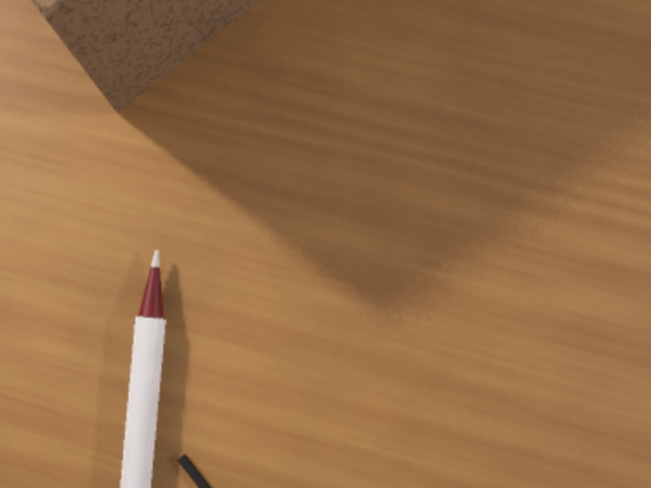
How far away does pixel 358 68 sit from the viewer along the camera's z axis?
216 millimetres

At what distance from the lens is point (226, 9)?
204mm

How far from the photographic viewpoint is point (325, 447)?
0.663ft

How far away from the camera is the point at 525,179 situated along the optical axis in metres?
0.215

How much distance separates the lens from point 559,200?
0.215 m

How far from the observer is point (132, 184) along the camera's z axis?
0.207m

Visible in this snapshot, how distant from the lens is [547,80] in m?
0.219

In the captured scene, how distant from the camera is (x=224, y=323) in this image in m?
0.204

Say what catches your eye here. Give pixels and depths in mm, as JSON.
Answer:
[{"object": "pen", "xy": [138, 457], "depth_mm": 189}]
